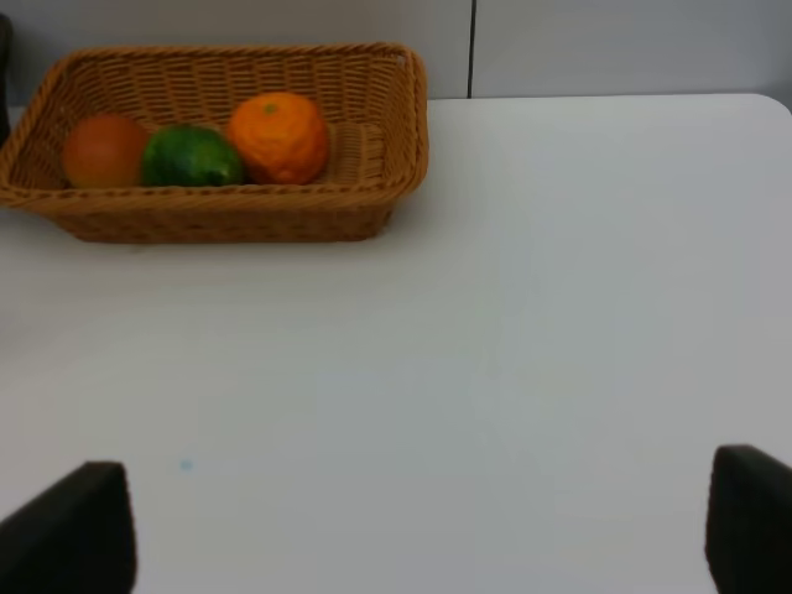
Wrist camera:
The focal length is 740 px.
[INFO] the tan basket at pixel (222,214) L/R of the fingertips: Left
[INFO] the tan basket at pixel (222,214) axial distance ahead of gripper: 39.6 cm
